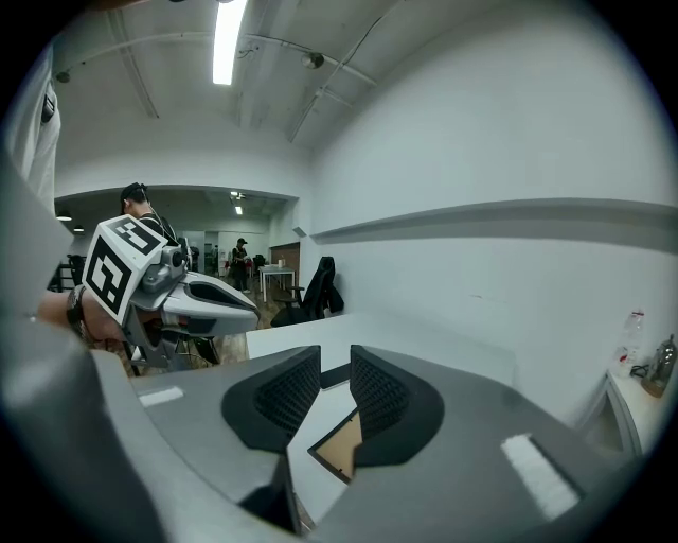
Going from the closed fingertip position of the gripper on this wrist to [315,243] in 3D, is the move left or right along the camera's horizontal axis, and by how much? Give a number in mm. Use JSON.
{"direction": "left", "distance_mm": 397}

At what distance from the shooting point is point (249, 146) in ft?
6.381

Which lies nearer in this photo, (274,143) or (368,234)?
(368,234)

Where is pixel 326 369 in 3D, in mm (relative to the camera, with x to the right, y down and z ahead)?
(-49, 365, 535)

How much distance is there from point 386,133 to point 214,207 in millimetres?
6221

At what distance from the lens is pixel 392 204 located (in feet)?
3.654

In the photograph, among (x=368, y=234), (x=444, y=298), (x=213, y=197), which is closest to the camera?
(x=444, y=298)

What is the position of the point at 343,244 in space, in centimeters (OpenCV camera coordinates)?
(4.4, -31.6, 191.8)

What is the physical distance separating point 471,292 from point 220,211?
272.83 inches

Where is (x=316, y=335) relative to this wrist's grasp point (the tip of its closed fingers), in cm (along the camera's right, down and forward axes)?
(-11.6, 28.1, 67.9)

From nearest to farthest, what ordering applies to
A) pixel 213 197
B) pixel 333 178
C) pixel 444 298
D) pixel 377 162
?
pixel 444 298 → pixel 377 162 → pixel 333 178 → pixel 213 197

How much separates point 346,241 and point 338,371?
4.962 feet

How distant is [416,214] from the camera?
987mm

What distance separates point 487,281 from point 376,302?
0.929m

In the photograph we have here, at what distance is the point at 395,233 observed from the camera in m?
1.264

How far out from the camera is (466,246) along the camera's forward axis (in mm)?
794

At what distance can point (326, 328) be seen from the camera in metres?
0.880

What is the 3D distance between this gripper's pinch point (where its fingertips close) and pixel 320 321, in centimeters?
90.3

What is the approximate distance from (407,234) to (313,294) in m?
1.157

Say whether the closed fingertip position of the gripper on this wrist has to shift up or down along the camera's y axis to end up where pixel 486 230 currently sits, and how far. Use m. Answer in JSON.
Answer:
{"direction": "up", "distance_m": 0.272}

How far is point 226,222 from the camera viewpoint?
16.576 ft

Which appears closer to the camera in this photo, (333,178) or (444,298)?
(444,298)

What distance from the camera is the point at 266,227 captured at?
19.188 ft

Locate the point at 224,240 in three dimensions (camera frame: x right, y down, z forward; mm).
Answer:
(-4278, -1119, 5113)

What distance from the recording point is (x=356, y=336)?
2.602 feet

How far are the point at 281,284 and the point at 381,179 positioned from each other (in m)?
4.490
